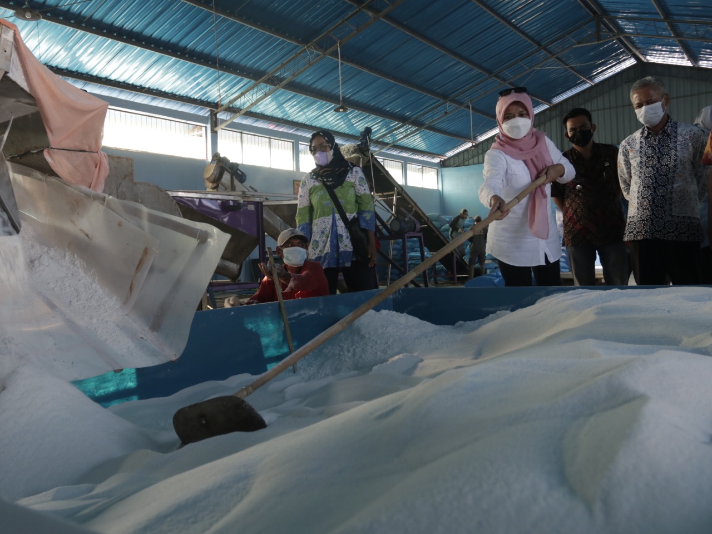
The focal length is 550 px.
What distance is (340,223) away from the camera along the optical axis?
269 cm

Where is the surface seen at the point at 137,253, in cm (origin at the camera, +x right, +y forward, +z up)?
(-71, 178, 4)

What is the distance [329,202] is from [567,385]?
78.5 inches

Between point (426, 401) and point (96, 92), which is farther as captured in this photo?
point (96, 92)

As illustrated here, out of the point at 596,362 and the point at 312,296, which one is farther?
the point at 312,296

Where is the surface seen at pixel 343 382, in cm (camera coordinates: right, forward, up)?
(-4, 165, -35)

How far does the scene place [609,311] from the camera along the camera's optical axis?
1586 mm

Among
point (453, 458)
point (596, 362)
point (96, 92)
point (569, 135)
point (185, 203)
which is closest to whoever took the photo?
point (453, 458)

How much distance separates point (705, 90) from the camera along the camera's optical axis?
12398 millimetres

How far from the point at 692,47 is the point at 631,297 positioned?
39.7 feet

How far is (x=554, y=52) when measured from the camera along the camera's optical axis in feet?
38.9

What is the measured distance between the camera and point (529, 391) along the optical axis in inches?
33.0

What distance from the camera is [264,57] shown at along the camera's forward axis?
342 inches

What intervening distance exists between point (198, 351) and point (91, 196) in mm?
680

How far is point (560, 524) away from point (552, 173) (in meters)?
1.80

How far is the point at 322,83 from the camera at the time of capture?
32.3 ft

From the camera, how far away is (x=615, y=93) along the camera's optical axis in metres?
14.0

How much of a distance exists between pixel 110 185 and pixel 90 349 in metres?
1.52

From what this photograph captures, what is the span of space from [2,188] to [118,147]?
24.6 ft

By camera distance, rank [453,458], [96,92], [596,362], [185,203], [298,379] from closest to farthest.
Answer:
1. [453,458]
2. [596,362]
3. [298,379]
4. [185,203]
5. [96,92]

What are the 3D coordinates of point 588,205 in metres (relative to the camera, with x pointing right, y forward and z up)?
(1.00, 2.35, 0.26)

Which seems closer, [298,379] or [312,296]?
[298,379]

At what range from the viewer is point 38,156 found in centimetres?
216
